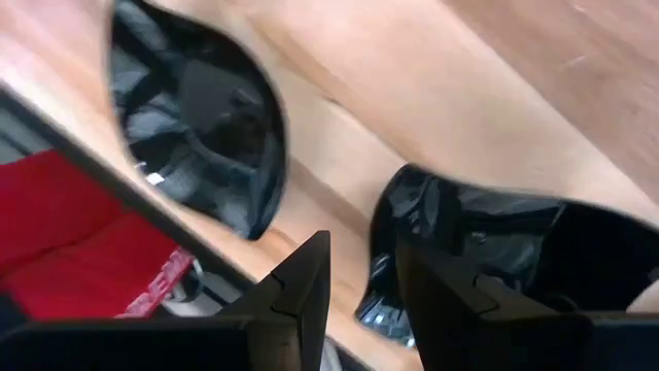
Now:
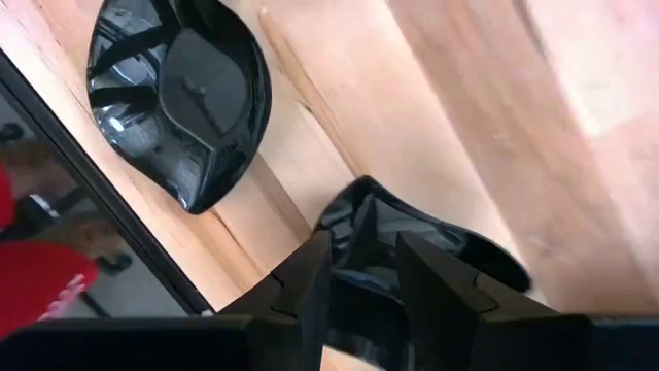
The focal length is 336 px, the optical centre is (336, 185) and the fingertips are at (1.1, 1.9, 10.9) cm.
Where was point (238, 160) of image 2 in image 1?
[275, 178]
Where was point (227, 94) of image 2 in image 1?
[247, 112]
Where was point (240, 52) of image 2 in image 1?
[240, 66]
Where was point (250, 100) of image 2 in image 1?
[270, 112]
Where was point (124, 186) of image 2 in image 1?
[189, 227]
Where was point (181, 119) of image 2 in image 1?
[214, 149]
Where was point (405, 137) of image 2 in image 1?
[454, 99]
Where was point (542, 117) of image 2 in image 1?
[642, 9]
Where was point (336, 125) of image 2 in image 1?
[368, 109]
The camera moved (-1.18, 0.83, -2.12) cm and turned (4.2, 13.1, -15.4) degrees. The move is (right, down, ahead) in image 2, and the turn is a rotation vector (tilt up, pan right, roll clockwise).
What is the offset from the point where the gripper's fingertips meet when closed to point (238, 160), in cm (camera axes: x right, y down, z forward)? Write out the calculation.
In image 1: (275, 178)
Lens distortion: small
Corrected for the turn = (275, 178) rotated by (-4.2, -13.1, 15.4) degrees = (193, 175)
Shift in x = 193 - 238 = -45 px
Pixels from centre = 193 - 336 = -143 px
Depth = (focal length * move right - pixels from centre * move ahead) / shift = (336 * (-1.18) - (-143) * (-2.12)) / (-45) = (-396.48 - 303.16) / (-45) = -699.64 / (-45) = 15.5 cm
Right of the camera = (x - centre x) * depth / focal length = (238 - 336) * 15.5 / 336 = -4.5 cm
Down from the camera = (y - centre y) * depth / focal length = (160 - 185) * 15.5 / 336 = -1.2 cm
Offset = (right, down, depth) - fingertips = (-4.5, -1.2, 15.5) - (1.1, 1.9, 10.9) = (-5.6, -3.1, 4.6) cm
Between the fingers? no
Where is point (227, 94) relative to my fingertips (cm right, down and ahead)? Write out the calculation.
In image 1: (247, 112)
Lens distortion: small
Corrected for the turn = (247, 112) rotated by (-4.2, -13.1, 15.4) degrees = (183, 99)
Shift in x = 183 - 227 = -44 px
Pixels from centre = 183 - 336 = -153 px
Depth = (focal length * move right - pixels from centre * move ahead) / shift = (336 * (-1.18) - (-153) * (-2.12)) / (-44) = (-396.48 - 324.36) / (-44) = -720.84 / (-44) = 16.4 cm
Right of the camera = (x - centre x) * depth / focal length = (227 - 336) * 16.4 / 336 = -5.3 cm
Down from the camera = (y - centre y) * depth / focal length = (94 - 185) * 16.4 / 336 = -4.4 cm
Offset = (right, down, depth) - fingertips = (-5.3, -4.4, 16.4) - (1.1, 1.9, 10.9) = (-6.4, -6.3, 5.5) cm
Between the fingers? no
